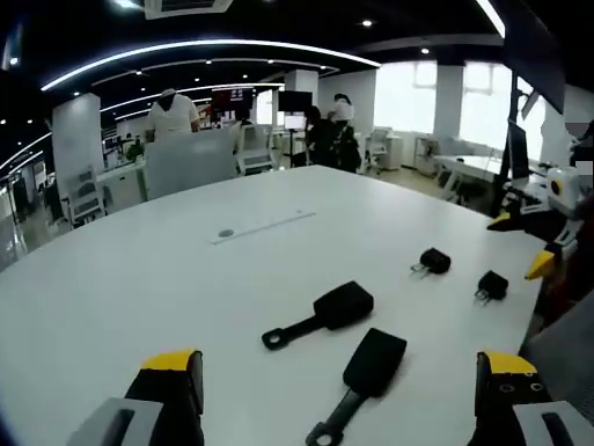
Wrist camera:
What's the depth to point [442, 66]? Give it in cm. approx. 330.8 cm
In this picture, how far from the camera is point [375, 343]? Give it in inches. approx. 9.6 in
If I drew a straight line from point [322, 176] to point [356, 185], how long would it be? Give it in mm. approx. 188 mm
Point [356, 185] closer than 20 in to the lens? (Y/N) N
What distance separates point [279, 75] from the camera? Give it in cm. approx. 585.9 cm
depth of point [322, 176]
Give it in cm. approx. 101.7 cm
